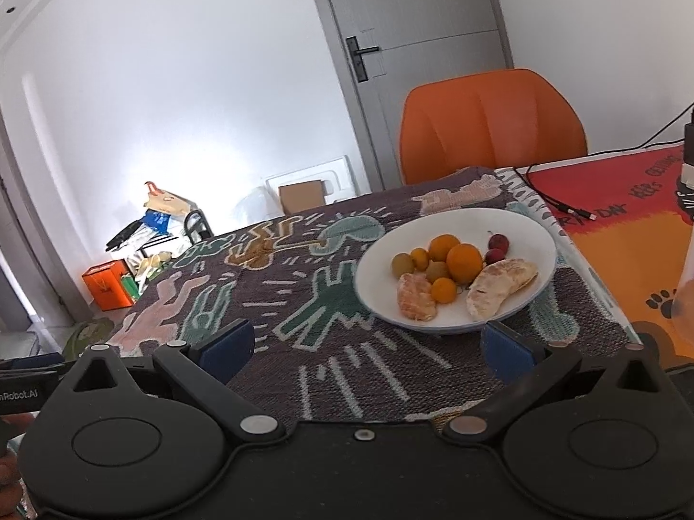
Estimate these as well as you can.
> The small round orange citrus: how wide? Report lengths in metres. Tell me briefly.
Width-wise, the small round orange citrus comes in at 0.039 m.
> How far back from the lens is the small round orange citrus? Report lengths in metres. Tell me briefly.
The distance between the lens and the small round orange citrus is 0.339 m.
